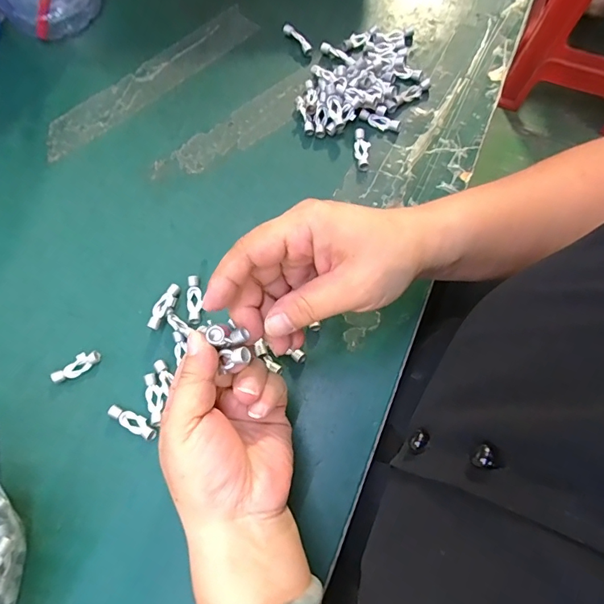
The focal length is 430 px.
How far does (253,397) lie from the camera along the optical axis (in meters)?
0.230

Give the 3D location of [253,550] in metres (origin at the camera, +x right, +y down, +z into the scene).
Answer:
(-0.024, 0.124, 0.213)

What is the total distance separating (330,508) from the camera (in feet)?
0.921

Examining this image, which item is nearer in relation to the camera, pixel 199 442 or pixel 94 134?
pixel 199 442

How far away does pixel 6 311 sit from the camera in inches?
13.53

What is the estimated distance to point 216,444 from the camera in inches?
8.47

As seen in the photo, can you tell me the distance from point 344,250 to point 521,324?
0.299 feet

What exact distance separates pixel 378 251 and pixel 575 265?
0.306ft

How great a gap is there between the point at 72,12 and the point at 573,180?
1.582 ft

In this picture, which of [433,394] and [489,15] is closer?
[433,394]

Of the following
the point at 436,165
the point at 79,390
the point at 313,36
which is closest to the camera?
the point at 79,390

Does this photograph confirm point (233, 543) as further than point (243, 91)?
No

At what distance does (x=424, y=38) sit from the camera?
0.400m

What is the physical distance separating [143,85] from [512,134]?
3.755 ft

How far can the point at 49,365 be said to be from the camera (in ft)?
1.068

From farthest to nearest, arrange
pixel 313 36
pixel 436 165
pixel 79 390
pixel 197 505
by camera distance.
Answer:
pixel 313 36 → pixel 436 165 → pixel 79 390 → pixel 197 505

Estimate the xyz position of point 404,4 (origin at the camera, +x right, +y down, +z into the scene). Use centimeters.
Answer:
(9.8, -28.6, 41.1)

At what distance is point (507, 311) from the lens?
0.210m

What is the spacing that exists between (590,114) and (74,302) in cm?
136.4

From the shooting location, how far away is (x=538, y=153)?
1.216 meters

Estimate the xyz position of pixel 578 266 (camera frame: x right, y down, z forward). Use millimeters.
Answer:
(131, -17, 203)

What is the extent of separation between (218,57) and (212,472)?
0.377 meters

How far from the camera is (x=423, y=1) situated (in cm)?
40.9
